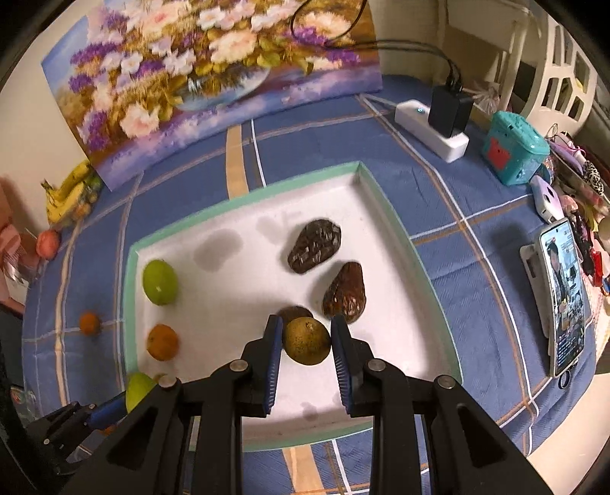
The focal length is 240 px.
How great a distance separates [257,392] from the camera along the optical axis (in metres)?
0.07

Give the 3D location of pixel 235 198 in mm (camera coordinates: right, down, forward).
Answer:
(-72, -66, 232)

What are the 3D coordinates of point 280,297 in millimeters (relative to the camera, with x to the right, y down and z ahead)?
(-21, 33, 209)

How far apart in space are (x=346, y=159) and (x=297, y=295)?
176 millimetres

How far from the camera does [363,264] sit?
0.21m

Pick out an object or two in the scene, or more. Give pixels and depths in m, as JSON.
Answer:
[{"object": "round brownish fruit", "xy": [307, 341], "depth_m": 0.111}, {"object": "white tray", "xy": [397, 225], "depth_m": 0.195}]

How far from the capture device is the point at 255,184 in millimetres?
266

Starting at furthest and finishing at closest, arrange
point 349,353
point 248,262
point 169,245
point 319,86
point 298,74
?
point 319,86, point 298,74, point 169,245, point 248,262, point 349,353

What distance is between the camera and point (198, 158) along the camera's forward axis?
0.32m

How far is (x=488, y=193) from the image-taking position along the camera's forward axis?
8.51 inches

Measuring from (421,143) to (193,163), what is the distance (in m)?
0.34

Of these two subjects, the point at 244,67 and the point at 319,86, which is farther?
the point at 319,86

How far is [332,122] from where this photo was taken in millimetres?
308

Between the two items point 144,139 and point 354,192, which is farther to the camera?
point 144,139

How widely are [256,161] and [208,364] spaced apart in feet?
0.82

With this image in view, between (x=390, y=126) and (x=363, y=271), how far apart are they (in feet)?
0.78

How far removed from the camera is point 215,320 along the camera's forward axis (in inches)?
8.24

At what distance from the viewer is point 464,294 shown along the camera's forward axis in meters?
0.18
